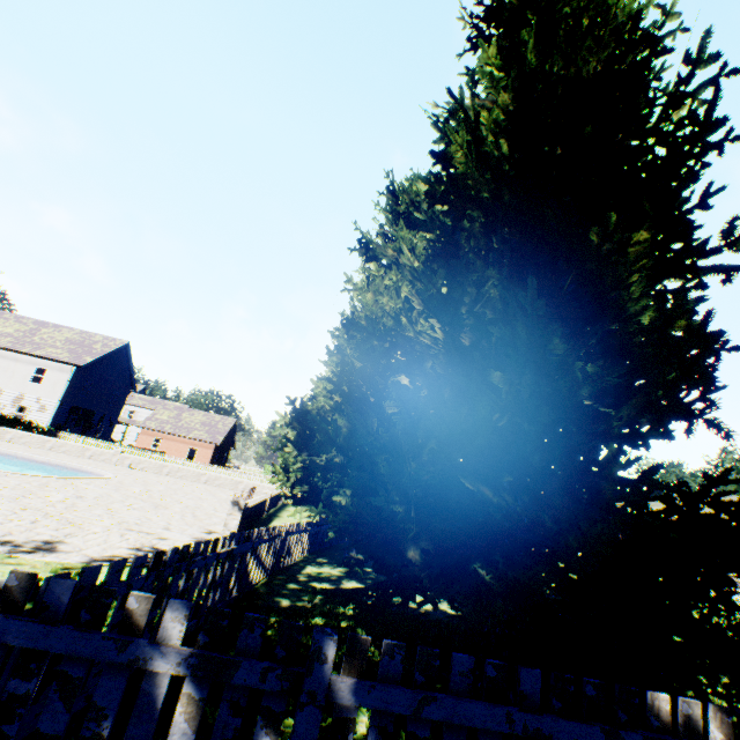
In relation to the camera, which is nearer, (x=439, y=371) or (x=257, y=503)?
(x=439, y=371)

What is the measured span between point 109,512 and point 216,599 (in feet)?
22.8

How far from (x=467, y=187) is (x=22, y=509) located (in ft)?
38.0

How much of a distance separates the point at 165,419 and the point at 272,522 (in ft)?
152

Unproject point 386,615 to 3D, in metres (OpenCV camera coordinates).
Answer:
(0.31, 4.59, 6.91)

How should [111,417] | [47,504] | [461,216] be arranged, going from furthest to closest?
[111,417], [47,504], [461,216]

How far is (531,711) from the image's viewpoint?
2.10m

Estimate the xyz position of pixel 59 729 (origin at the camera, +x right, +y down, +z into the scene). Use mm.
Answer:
(-1520, 1758, 1812)

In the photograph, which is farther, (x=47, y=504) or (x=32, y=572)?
(x=47, y=504)

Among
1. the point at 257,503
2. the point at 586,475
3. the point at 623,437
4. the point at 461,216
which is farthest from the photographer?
the point at 257,503

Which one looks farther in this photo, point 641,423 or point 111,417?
point 111,417

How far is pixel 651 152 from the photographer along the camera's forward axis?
176 inches

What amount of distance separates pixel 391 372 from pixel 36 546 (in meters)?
6.97

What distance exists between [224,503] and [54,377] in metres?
27.0

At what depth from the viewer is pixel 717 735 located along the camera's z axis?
7.27 feet

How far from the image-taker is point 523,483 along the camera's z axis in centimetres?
379

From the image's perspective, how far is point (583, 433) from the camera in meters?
3.37

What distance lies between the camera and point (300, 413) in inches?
412

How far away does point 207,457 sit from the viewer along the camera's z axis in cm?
5156

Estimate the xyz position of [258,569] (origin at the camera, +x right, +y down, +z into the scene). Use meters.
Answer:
(-2.17, 3.87, 7.18)

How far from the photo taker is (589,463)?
5629 mm

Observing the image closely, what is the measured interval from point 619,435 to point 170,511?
1352 cm

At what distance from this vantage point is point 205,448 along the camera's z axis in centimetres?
5184
